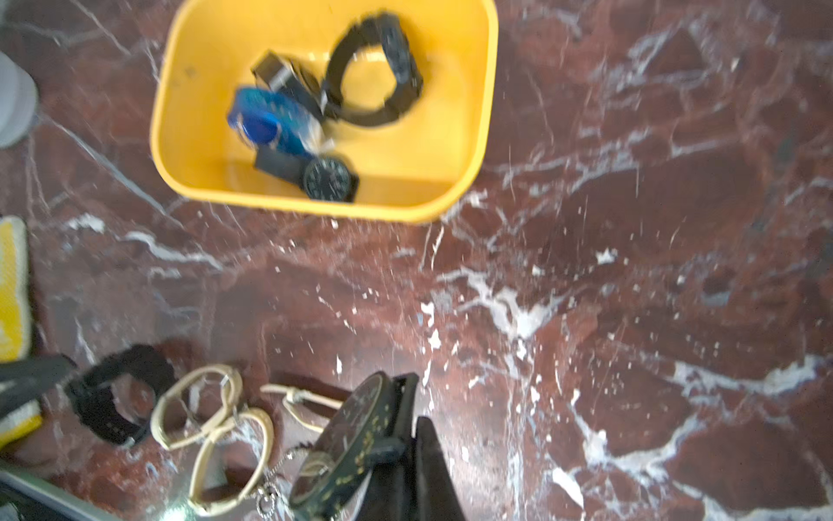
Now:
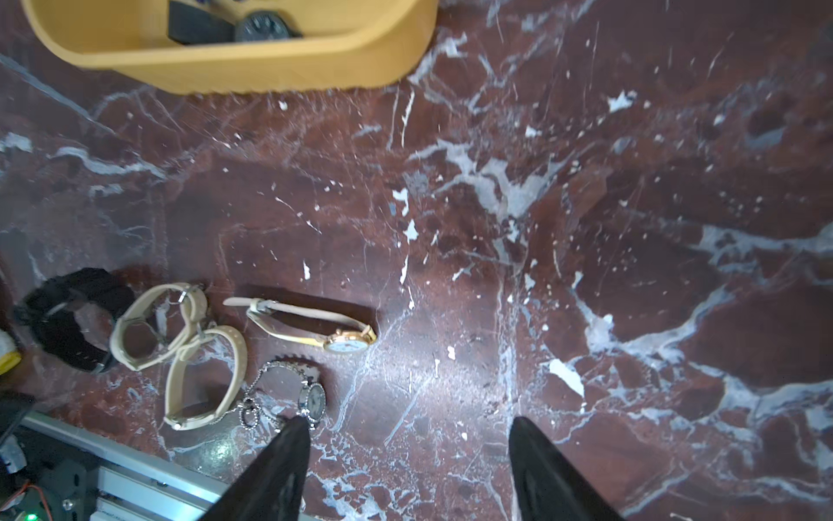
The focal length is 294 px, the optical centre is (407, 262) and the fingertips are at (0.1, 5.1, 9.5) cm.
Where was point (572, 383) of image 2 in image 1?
[572, 493]
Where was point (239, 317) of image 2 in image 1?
[270, 401]
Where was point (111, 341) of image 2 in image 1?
[152, 419]
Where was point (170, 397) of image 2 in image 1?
[195, 478]
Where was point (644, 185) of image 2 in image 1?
[626, 323]
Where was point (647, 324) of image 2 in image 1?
[635, 442]
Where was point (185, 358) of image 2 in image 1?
[215, 440]
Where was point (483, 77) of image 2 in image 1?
[499, 224]
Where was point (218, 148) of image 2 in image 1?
[273, 251]
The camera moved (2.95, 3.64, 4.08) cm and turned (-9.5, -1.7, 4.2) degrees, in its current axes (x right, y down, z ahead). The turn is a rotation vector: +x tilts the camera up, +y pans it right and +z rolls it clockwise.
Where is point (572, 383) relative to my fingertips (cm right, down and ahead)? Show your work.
In image 1: (572, 493)
Lens distortion: small, but non-square pixels can throw off triangulation
Depth ≈ 18.9 cm
Right of the camera ≈ 10.6 cm
Down from the camera ≈ 7.3 cm
From the fingertips = (right, down, depth) - fingertips = (10.6, 7.3, 18.9) - (0.1, 5.1, 9.5) = (10.5, 2.2, 9.4) cm
Would the fingertips close on that exact spot? no
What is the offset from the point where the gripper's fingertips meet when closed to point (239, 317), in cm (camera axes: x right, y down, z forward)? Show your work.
In image 1: (270, 401)
Lens distortion: small
Corrected for the turn = (270, 401) rotated by (9.5, 1.7, -4.2) degrees = (297, 352)
Shift in x = 297 - 239 = 58 px
Pixels from centre = 297 - 407 = -110 px
Depth = (focal length * move right - pixels from centre * move ahead) / shift = (294 * 2.95 - (-110) * 4.08) / 58 = (867.3 - (-448.8)) / 58 = 1316.1 / 58 = 22.7 cm
Right of the camera ≈ -12.9 cm
Down from the camera ≈ 4.0 cm
From the fingertips = (right, down, depth) - fingertips = (-12.9, 4.0, 22.7) - (0.1, 5.1, 9.5) = (-13.0, -1.1, 13.2) cm
Would the fingertips close on that exact spot? no
